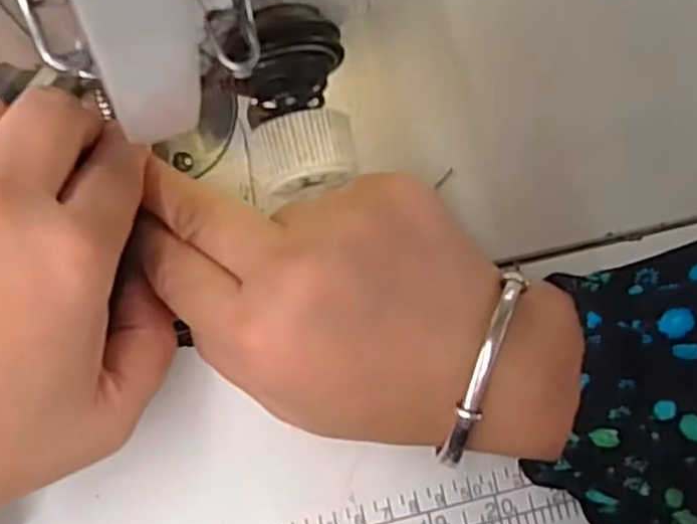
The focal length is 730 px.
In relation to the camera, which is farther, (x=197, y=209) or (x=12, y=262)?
(x=197, y=209)

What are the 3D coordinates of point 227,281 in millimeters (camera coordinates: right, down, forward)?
(-35, 6, 213)

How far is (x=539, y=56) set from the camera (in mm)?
295

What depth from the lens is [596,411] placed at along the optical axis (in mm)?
213

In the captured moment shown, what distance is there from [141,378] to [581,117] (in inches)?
7.73

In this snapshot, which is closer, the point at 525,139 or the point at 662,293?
the point at 662,293

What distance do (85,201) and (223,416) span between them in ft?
0.303

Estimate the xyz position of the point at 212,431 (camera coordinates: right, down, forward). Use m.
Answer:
(-0.048, 0.060, 0.252)

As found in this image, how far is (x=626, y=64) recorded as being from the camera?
301mm

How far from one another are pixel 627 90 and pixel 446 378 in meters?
0.160

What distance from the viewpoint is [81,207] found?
19.6 cm

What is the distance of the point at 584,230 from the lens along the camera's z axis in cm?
28.5

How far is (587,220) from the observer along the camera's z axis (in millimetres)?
286

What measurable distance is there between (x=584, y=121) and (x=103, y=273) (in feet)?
0.647

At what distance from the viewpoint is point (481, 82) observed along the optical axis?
289 millimetres

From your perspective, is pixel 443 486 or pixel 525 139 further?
pixel 525 139

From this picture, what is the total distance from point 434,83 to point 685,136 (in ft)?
0.352

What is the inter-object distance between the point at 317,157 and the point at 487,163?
15.8 centimetres

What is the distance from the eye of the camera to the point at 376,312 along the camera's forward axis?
20.4cm

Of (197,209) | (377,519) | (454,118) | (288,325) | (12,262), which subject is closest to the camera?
(12,262)

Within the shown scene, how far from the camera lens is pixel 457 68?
28.8 centimetres

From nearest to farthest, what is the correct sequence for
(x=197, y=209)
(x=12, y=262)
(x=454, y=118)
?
(x=12, y=262)
(x=197, y=209)
(x=454, y=118)

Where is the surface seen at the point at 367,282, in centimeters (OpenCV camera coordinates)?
(0.5, 0.6, 20.4)
